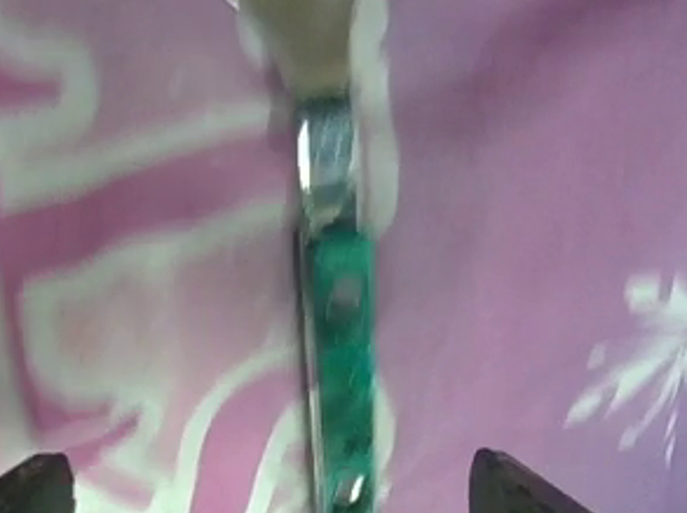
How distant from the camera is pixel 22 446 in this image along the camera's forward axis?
15.0 cm

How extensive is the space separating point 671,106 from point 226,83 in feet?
0.279

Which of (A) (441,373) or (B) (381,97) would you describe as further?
(A) (441,373)

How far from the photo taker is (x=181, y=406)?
162 millimetres

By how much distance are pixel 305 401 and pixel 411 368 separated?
2.2cm

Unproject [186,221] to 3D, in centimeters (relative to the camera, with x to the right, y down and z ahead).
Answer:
(-2.5, -0.6, 14.8)

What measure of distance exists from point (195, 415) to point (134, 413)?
1.2cm

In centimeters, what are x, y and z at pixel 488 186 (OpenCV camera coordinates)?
(2.6, -1.2, 16.9)

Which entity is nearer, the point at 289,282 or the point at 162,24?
the point at 162,24

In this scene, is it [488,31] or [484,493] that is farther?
[488,31]

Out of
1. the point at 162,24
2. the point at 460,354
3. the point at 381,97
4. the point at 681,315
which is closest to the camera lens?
the point at 162,24

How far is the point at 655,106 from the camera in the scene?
17.6cm

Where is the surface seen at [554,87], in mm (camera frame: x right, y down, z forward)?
(36, -29, 166)

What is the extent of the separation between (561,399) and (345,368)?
2.31 inches

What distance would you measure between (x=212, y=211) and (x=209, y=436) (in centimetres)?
4.5

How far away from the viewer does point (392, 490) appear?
19.5 cm

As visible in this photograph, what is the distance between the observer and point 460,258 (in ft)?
0.568

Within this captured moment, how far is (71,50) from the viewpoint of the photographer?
12.9 cm

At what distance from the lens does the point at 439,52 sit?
0.510 feet

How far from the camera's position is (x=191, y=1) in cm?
13.4

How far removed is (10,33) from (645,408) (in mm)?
163

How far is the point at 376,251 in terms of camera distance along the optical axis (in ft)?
0.542

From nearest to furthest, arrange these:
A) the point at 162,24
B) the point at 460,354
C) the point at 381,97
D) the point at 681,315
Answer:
the point at 162,24, the point at 381,97, the point at 460,354, the point at 681,315
